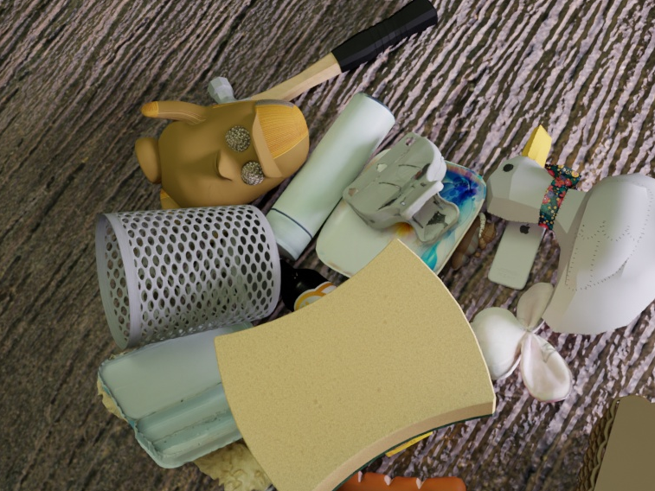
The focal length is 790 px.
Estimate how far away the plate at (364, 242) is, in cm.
98.1
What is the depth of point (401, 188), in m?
0.917
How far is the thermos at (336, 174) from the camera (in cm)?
102.2
